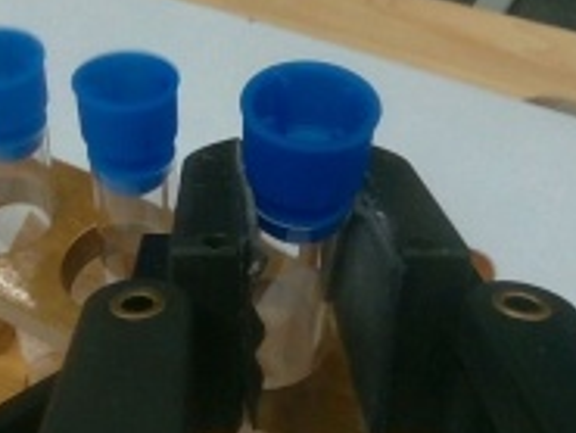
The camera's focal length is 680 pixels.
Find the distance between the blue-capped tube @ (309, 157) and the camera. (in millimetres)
68 mm
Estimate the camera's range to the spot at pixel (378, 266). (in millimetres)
77 mm
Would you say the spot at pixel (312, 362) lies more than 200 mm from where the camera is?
Nope
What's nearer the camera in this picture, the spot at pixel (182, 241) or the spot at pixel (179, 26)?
The spot at pixel (182, 241)
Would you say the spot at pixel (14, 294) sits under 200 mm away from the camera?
Yep
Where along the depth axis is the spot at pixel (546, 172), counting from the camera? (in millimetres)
268 mm
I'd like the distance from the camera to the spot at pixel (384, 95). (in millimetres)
298 mm
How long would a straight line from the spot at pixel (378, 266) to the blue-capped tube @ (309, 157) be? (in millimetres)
16 mm
